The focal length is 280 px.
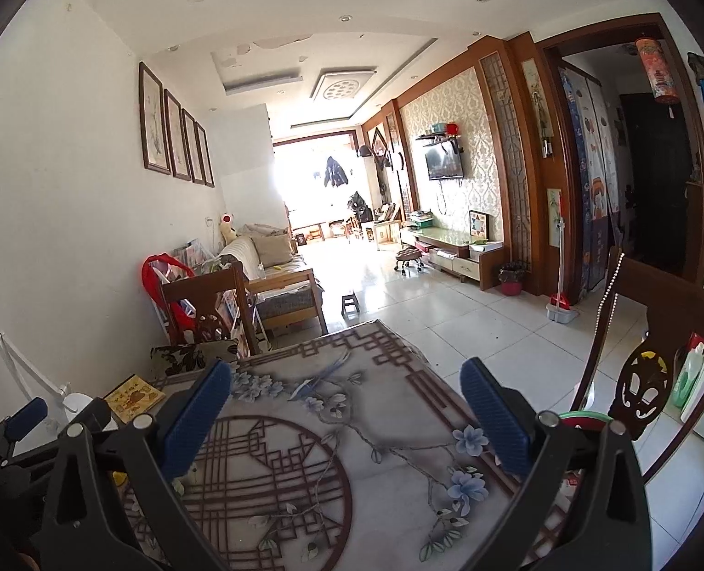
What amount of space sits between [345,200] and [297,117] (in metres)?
2.005

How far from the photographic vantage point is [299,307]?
2320mm

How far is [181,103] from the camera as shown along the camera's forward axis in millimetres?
1819

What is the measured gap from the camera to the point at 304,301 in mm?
2317

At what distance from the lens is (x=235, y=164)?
10.678 ft

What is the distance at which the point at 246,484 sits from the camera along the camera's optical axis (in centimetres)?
35.0

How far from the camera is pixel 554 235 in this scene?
188.3cm

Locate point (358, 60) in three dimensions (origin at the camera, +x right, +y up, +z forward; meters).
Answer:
(0.080, 2.367, 2.290)

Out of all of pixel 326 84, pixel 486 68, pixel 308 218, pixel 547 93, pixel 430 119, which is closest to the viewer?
pixel 547 93

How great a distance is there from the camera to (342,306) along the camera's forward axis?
8.857 feet

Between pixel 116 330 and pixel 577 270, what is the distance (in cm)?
288.8

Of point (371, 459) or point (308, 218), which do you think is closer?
point (371, 459)

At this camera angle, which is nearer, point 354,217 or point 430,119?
point 430,119

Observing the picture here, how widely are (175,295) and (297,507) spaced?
1030mm

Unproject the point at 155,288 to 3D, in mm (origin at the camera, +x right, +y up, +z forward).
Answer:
(-863, -15, 1030)

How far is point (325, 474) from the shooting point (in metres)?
0.366

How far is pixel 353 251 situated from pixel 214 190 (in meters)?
2.691
